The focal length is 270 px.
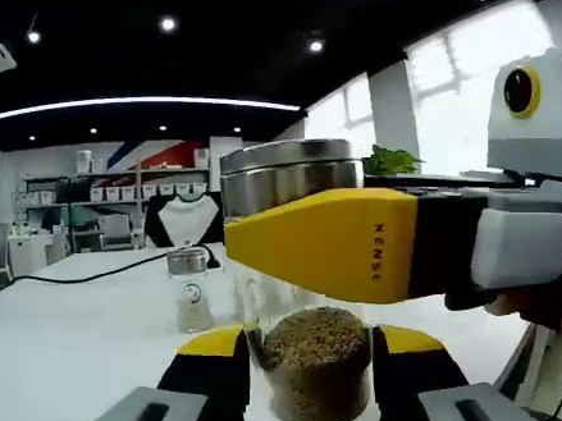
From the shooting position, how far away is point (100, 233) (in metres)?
3.93

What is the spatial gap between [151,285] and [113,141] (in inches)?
221.30

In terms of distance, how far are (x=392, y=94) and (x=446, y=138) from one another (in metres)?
0.91

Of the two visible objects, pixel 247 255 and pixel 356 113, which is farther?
pixel 356 113

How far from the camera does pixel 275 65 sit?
11.304 ft

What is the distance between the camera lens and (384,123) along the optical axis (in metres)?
2.88

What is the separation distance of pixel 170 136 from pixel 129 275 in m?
5.24

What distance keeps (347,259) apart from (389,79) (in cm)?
333.3

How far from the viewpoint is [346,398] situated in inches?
3.40

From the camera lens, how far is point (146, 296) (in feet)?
1.30

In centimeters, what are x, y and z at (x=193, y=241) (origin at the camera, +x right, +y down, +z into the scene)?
(-41.6, 14.4, 122.8)

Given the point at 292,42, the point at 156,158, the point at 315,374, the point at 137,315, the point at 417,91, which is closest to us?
the point at 315,374

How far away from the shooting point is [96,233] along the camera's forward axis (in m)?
3.94

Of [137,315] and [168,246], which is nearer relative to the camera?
[137,315]

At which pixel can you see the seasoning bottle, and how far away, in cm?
(305, 347), 8.5 cm

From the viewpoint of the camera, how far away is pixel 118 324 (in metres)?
0.27

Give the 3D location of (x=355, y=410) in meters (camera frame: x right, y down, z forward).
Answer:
(0.029, 0.086, 0.089)

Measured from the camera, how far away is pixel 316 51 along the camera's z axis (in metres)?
3.09

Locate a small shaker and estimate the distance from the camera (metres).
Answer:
(191,288), 0.265 metres
